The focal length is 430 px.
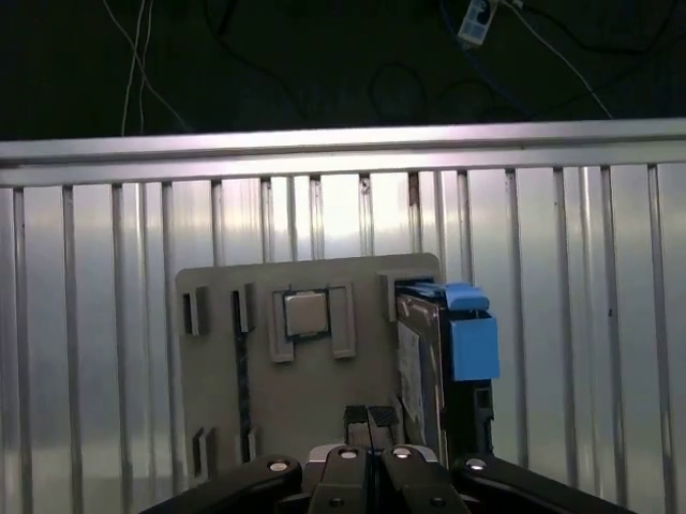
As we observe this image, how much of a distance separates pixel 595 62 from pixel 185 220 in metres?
1.337

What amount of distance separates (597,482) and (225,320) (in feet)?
1.082

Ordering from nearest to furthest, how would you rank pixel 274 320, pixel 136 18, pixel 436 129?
pixel 274 320, pixel 436 129, pixel 136 18

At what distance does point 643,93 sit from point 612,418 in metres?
1.252

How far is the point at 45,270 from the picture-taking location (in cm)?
33.9

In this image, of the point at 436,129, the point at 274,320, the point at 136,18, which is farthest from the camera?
the point at 136,18

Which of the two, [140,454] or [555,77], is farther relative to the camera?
[555,77]

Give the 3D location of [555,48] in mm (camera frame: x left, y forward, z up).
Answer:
(-618, 1209, 613)

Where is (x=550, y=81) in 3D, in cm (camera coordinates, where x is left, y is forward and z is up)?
(-60.2, 120.9, 51.7)

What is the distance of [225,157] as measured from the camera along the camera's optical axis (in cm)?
34.6

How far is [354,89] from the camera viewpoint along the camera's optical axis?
119.5cm

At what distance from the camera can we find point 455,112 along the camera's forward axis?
3.945ft

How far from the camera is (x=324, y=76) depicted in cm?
119.3

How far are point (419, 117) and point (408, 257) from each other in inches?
38.10

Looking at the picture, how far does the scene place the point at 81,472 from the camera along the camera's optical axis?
0.339 m

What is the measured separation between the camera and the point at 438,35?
1196 mm

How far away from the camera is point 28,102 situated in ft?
3.887

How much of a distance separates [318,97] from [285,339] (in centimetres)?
101.3

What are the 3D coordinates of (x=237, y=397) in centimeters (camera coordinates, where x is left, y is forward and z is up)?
(8.0, 33.0, -10.6)

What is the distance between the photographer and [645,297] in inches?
13.73

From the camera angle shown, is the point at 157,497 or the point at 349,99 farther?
the point at 349,99

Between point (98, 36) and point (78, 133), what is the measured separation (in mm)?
280

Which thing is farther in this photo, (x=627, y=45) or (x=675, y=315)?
(x=627, y=45)
